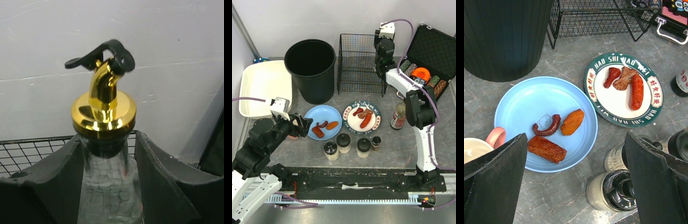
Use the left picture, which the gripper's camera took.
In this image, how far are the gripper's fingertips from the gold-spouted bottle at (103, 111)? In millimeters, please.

I estimate 45 mm.

